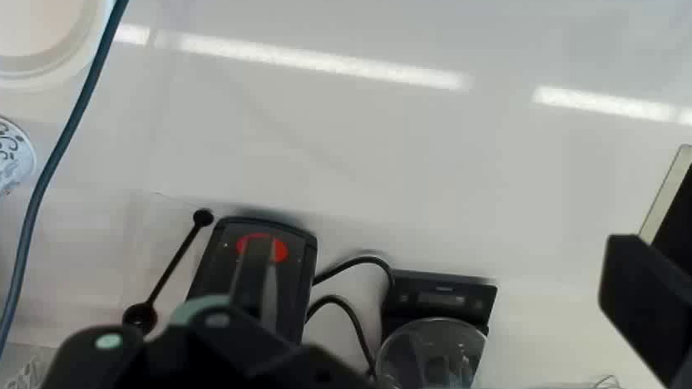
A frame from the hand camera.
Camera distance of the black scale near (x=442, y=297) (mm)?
Approx. 720 mm

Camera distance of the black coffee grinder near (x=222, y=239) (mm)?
Approx. 623 mm

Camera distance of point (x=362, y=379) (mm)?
Approx. 92 mm

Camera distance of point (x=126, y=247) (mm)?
Approx. 693 mm

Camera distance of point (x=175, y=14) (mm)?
Approx. 562 mm

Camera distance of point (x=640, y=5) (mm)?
Approx. 565 mm

